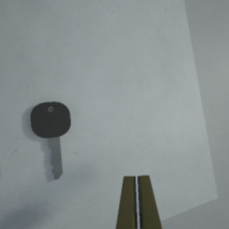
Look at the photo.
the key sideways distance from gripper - Left 5.1 centimetres
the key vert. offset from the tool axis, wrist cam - Up 1.9 centimetres
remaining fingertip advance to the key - 2.4 centimetres
